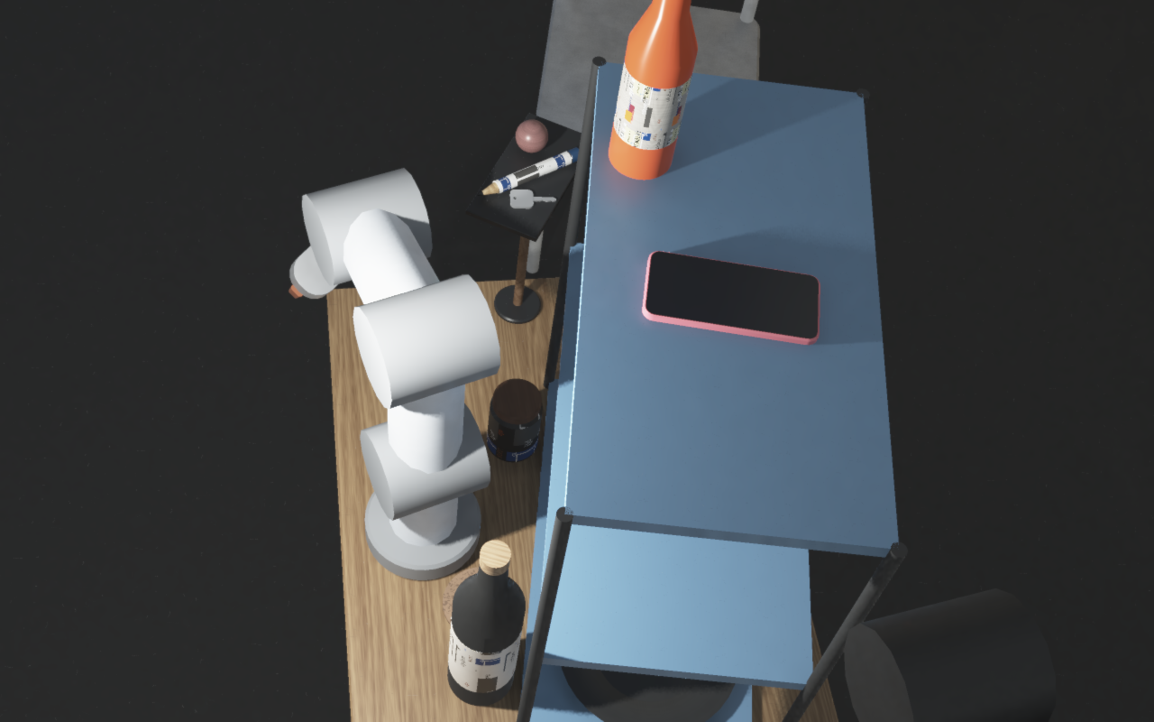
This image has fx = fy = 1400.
[request] Which of the two, the marker at (532, 172) or point (167, 712), is further from the camera?
[A] point (167, 712)
[B] the marker at (532, 172)
[reply] A
[request] Give an estimate of the distance between the bottle at (486, 629) and the phone at (732, 298). Roughly is fine.
[reply] 0.4 metres
[request] Is the ball at (531, 135) more in the foreground than the phone at (732, 298)?
[A] Yes
[B] No
[reply] B
[request] Depth check: is the bottle at (486, 629) in front of point (817, 629) from the camera's point of view?
[A] No
[B] Yes
[reply] B
